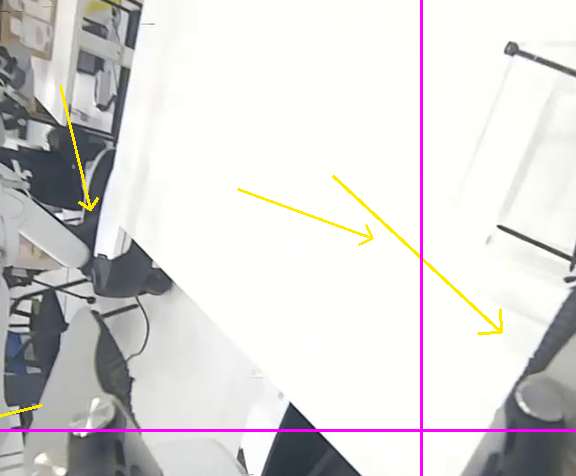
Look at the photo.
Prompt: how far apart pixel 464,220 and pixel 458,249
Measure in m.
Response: About 0.018 metres

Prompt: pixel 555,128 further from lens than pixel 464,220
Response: No

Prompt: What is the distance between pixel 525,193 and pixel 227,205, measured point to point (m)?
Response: About 0.327 metres

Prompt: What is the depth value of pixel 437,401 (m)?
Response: About 0.226 metres

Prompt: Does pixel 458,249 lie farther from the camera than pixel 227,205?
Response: No

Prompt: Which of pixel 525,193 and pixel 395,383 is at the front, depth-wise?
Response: Pixel 525,193

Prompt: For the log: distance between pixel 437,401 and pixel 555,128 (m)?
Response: About 0.165 metres

